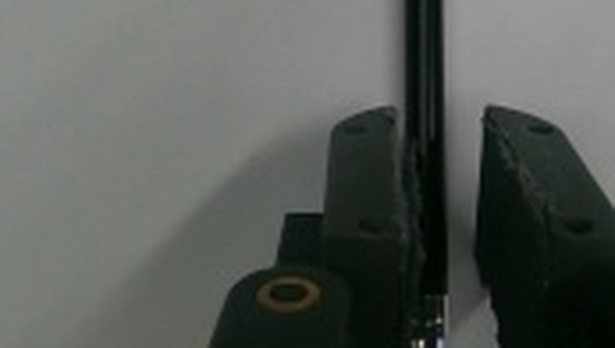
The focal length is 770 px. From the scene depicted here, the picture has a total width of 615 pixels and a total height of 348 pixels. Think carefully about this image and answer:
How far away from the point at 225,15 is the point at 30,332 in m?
0.053

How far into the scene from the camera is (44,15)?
117 mm

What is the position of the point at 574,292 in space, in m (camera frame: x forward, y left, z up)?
(0.071, -0.025, -0.011)

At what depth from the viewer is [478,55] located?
115 millimetres

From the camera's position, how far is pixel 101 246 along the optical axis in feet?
0.368

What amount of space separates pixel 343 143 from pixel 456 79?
0.108 ft

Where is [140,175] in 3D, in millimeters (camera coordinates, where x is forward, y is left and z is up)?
(113, 24, 0)

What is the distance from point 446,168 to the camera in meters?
0.097

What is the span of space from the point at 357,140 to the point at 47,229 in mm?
51

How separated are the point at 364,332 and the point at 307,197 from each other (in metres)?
0.041

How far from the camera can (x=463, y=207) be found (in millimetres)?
95

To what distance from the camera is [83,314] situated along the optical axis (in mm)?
111

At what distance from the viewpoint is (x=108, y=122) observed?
0.376 feet

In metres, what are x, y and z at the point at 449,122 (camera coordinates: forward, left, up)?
(0.104, -0.019, 0.007)

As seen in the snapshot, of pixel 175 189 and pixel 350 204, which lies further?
pixel 175 189

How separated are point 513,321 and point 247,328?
0.031m

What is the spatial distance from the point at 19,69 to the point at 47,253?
0.028 m

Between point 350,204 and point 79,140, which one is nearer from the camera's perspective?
point 350,204

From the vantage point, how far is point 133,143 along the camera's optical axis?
11.4 centimetres

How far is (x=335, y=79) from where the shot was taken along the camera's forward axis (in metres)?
0.115

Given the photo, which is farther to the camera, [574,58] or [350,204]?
[574,58]
